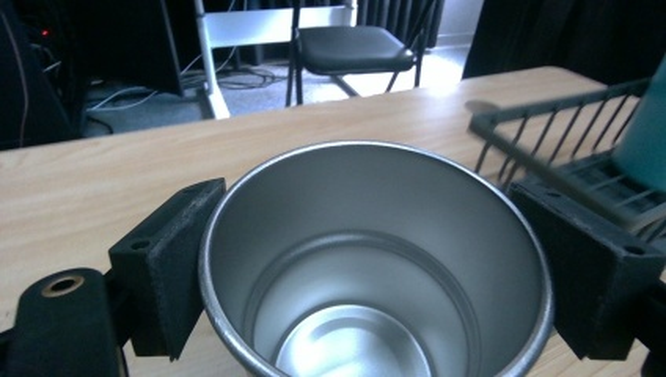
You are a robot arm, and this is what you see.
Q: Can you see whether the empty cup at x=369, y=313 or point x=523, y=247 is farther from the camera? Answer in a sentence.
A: It would be the empty cup at x=369, y=313.
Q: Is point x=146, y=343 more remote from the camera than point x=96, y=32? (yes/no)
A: No
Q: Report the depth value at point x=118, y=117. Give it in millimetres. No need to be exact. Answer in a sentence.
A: It's 1589 mm away.
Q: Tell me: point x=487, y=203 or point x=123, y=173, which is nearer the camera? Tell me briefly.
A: point x=487, y=203
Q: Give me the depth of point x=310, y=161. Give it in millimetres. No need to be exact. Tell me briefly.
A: 97 mm.
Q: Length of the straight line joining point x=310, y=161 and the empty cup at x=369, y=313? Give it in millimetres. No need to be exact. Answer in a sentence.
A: I get 57 mm.
